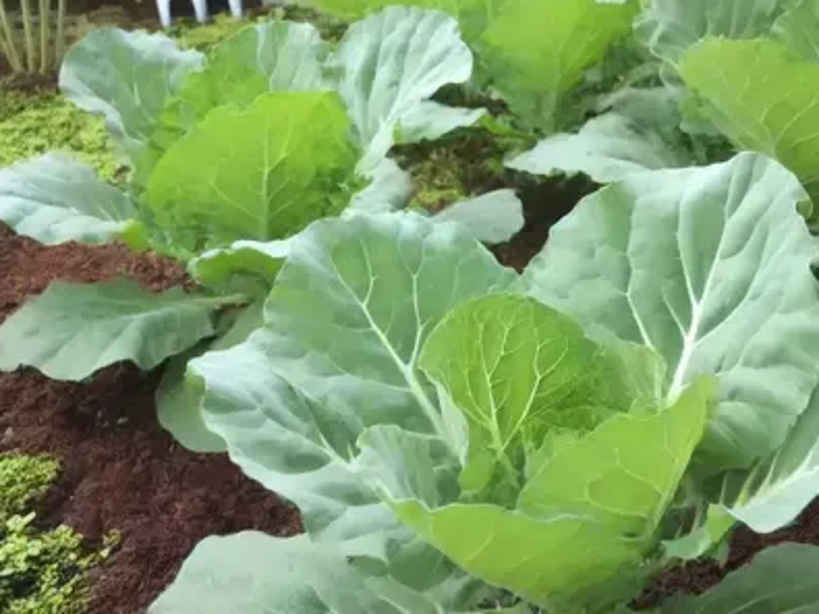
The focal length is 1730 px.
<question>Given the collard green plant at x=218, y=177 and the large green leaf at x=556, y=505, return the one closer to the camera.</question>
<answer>Pretty sure it's the large green leaf.</answer>
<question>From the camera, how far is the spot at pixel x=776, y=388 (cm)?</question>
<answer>Looks like 149.3 centimeters.</answer>
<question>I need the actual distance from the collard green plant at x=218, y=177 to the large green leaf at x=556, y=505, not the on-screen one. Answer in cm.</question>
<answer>Straight line: 58.6 centimeters.</answer>
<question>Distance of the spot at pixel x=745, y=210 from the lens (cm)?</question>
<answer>Estimated at 156.9 centimeters.</answer>
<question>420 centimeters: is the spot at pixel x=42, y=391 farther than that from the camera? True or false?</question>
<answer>False.</answer>
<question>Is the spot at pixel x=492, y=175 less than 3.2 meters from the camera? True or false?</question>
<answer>True.</answer>
